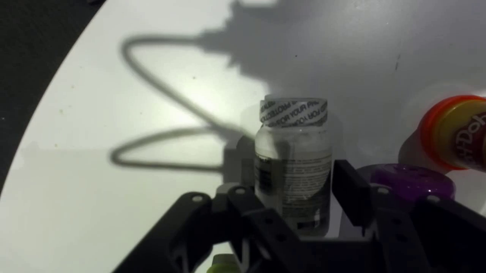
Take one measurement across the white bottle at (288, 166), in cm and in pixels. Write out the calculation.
Physical span ~ 4.3 cm
Edge pixels: (254, 165), (332, 168)
Span in the image = sqrt((332 - 254)**2 + (168 - 165)**2) = 78 px
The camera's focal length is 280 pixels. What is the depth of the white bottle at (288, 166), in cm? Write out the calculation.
Distance from the camera = focal length * physical span / span in the image = 280 * 4.3 / 78 = 15.4 cm
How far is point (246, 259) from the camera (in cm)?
10.5
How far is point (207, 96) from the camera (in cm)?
19.1
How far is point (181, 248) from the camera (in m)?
0.09
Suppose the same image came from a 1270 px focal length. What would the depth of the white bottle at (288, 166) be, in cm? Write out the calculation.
Distance from the camera = focal length * physical span / span in the image = 1270 * 4.3 / 78 = 70.0 cm
